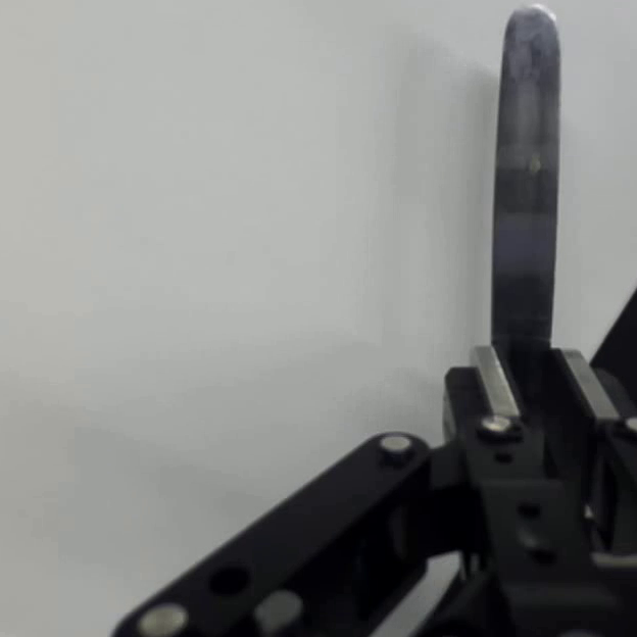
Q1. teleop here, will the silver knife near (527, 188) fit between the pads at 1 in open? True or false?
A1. true

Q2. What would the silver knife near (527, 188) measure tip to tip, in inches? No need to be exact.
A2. 3 in

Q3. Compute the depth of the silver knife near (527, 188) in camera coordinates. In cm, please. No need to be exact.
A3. 16 cm

